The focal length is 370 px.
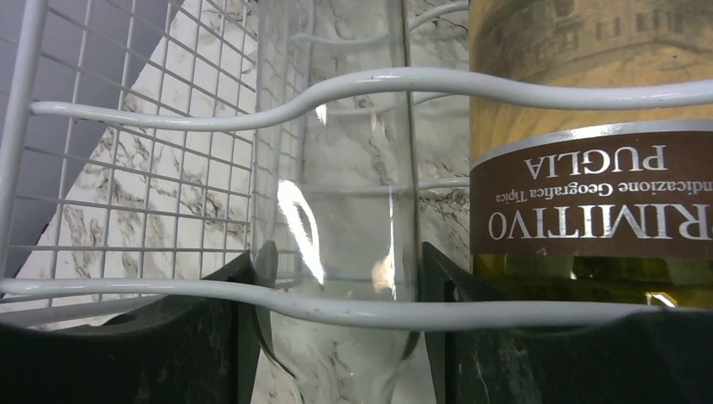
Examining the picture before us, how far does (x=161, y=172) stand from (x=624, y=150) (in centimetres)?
25.7

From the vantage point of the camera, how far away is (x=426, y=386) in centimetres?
16.6

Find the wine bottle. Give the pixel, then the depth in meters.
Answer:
(336, 168), 0.141 meters

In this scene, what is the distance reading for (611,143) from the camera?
8.1cm

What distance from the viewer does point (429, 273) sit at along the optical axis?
0.123m

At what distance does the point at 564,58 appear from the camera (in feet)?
0.290

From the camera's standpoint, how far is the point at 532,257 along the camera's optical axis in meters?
0.090

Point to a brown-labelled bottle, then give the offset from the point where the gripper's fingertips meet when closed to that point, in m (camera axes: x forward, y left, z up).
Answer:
(588, 194), offset (-0.067, -0.057, 0.021)

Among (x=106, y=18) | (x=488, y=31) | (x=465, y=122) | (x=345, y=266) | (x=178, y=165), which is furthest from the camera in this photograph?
(x=106, y=18)

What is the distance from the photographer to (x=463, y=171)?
0.172 meters

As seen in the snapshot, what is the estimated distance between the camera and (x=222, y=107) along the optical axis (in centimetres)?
23.6

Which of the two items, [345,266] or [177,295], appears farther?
[345,266]

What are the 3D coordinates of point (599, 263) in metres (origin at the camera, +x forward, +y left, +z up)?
(0.080, -0.053, -0.013)

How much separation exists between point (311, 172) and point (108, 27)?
0.836 ft

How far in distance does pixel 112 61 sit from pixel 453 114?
28.0cm

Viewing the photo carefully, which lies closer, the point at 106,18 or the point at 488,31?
the point at 488,31

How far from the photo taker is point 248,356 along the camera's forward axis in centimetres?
11.6

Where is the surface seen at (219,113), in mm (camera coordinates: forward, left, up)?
(236, 90, 59)

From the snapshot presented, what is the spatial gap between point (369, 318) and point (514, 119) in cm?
6.4
